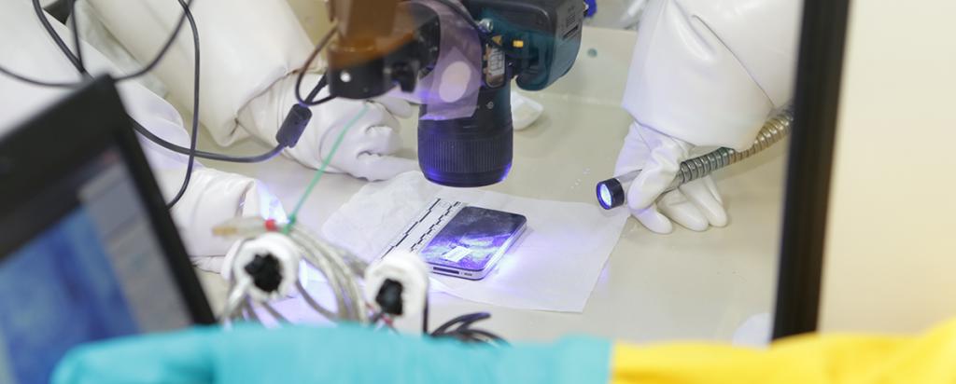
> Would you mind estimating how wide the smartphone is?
0.2 feet
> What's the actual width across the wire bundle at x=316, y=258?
0.2 feet
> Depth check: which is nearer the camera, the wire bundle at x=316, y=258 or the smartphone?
the wire bundle
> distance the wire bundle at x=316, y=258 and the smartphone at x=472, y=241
1.2 feet
